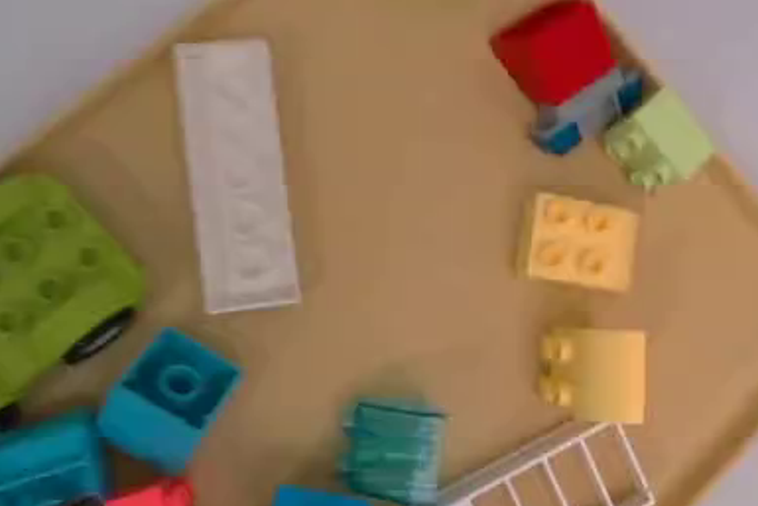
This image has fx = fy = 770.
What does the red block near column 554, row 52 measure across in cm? 3.9 centimetres
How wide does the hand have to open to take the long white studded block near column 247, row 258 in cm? 3.3 centimetres
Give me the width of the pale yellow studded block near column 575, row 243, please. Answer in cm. 3.2 centimetres
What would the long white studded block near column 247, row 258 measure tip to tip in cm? 9.7 centimetres
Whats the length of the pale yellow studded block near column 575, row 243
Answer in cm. 4.6 centimetres
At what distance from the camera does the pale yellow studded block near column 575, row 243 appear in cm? 29.4 centimetres
